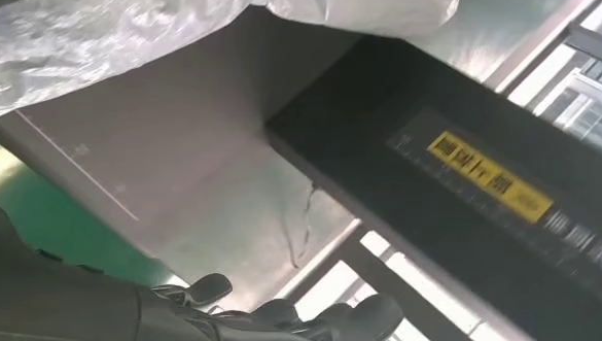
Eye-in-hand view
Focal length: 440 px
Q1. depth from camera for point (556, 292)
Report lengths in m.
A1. Around 0.265 meters.

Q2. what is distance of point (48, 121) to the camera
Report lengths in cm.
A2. About 22.3 centimeters.

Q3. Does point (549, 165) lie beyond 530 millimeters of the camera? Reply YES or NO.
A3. NO

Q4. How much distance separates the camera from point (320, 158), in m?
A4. I'd estimate 0.335 meters.

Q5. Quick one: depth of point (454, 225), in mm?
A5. Estimated at 294 millimeters.

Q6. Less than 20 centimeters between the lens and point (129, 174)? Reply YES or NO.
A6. NO

